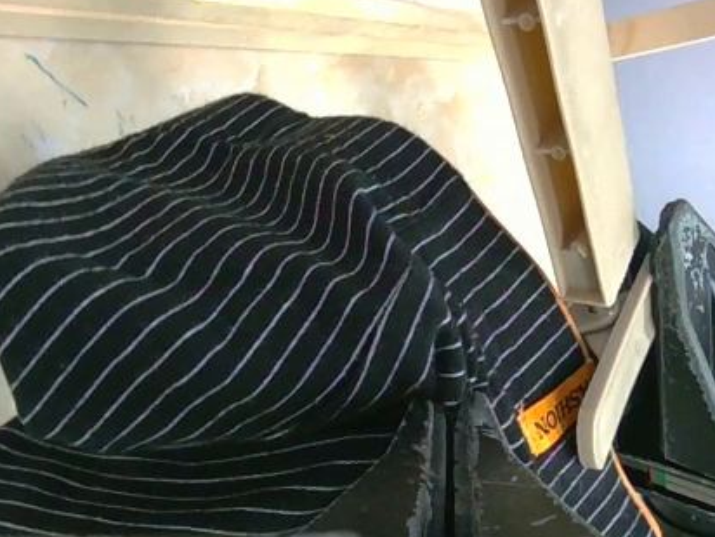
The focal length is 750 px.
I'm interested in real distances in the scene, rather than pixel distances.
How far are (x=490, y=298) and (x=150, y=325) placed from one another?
0.217 feet

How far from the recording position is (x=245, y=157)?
0.172 metres

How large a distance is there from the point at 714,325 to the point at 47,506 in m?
0.165

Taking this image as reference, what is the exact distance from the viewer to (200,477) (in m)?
0.137

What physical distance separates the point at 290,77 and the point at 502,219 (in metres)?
0.178

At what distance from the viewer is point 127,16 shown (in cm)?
28.9

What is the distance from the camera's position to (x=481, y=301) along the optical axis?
0.152 meters

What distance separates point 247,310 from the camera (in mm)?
138

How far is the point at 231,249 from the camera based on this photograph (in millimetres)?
143

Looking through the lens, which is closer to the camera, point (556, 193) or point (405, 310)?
point (405, 310)

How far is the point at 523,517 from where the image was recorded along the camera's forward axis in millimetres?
82

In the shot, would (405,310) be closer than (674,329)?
Yes

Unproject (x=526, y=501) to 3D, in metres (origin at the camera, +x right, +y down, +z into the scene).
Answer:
(0.020, 0.028, 0.086)

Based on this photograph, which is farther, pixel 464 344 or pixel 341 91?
pixel 341 91

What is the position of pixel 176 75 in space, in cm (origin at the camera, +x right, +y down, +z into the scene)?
(-7.1, -7.6, 31.4)

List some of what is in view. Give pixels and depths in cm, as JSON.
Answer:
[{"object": "striped fabric", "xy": [209, 298], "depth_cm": 13.8}]

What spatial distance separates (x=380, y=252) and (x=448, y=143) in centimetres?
30.8

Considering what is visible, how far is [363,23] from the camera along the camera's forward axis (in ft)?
1.092
